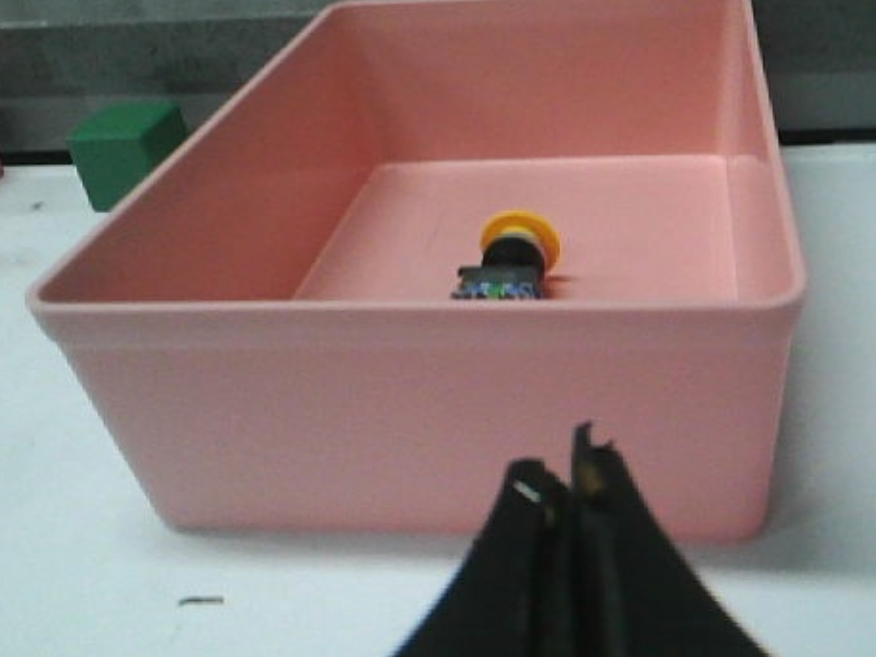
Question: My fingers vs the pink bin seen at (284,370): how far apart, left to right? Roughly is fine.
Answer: left: 9 cm

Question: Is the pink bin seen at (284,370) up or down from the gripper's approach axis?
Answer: down

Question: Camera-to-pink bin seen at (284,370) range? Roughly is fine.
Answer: 29 cm

